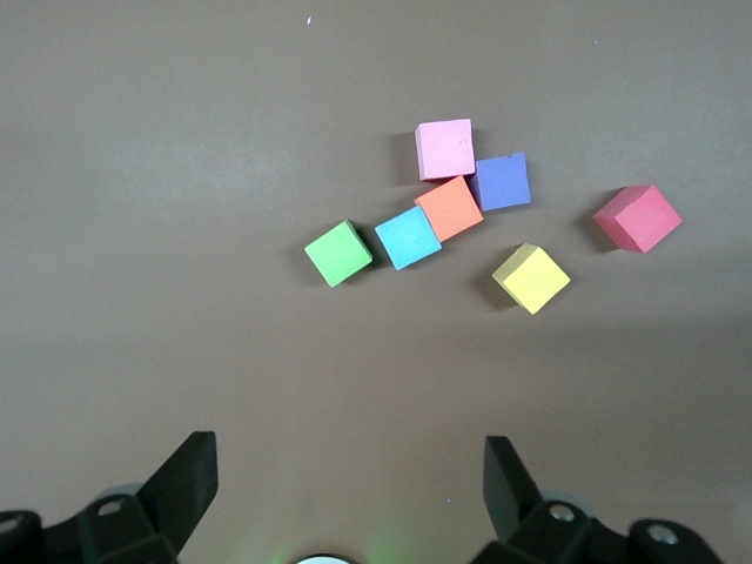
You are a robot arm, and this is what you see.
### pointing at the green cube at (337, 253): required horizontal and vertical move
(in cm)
Centering the claw on the green cube at (337, 253) means moving it 4.1 cm left and 6.9 cm up.

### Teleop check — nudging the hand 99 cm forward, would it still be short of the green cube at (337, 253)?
nope

